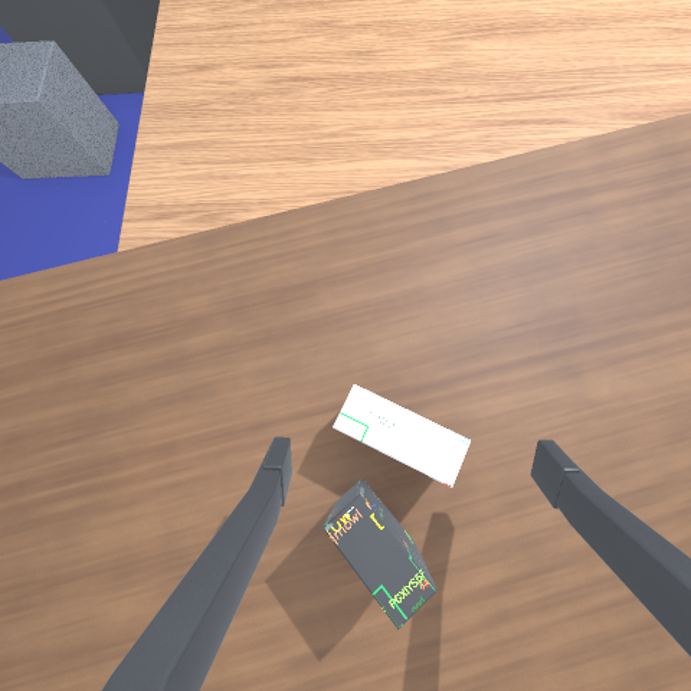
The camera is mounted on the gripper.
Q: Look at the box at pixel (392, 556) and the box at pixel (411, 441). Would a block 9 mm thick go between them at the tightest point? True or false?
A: true
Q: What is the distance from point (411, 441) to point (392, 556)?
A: around 50 mm
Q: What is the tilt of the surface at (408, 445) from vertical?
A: around 90 degrees
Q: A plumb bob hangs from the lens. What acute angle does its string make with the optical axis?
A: around 16 degrees
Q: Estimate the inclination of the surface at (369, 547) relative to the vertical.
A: around 90 degrees
